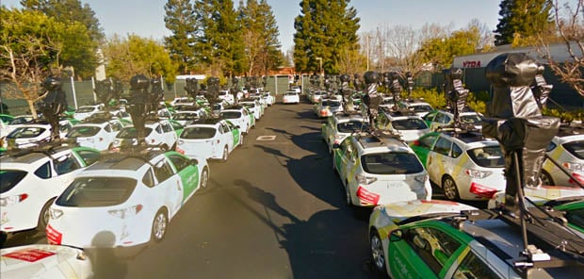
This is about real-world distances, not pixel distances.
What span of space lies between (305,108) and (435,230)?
28.6 m

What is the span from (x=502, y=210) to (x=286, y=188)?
19.4 feet

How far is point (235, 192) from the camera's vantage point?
884 centimetres

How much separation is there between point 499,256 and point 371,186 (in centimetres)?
367

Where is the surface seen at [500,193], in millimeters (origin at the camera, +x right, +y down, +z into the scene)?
(3696, 959, 5922)

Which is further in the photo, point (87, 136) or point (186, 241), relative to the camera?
point (87, 136)

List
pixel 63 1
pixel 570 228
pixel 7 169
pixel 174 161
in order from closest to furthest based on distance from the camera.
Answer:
pixel 570 228 < pixel 7 169 < pixel 174 161 < pixel 63 1

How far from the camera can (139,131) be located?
8844 mm

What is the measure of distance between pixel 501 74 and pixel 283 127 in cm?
1739

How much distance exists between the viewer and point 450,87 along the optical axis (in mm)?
12008

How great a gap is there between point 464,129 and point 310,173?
14.8ft

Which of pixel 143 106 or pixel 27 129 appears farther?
pixel 27 129

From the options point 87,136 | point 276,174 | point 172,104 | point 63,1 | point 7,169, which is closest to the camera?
point 7,169

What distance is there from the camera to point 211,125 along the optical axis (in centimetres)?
1170

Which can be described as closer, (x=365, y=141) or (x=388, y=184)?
(x=388, y=184)

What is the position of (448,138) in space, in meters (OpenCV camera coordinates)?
(3.82, -0.03, 8.15)

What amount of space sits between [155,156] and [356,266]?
14.4 ft

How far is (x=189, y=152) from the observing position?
1118 centimetres

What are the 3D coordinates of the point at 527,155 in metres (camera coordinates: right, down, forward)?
(2.30, 0.15, 3.26)

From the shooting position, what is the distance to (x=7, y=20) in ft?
73.6

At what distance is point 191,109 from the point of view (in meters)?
18.7

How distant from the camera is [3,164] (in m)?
5.09

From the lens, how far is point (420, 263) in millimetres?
3664
